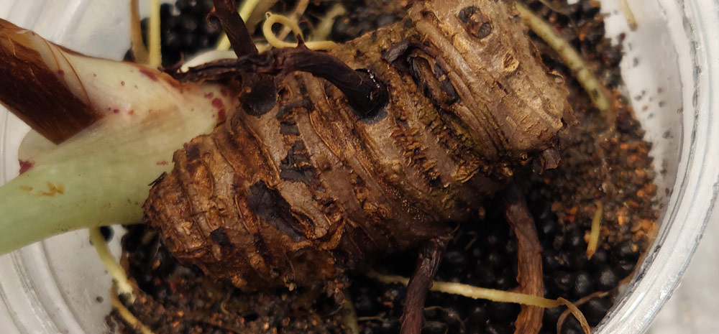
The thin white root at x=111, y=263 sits 12.7 centimetres from the camera.
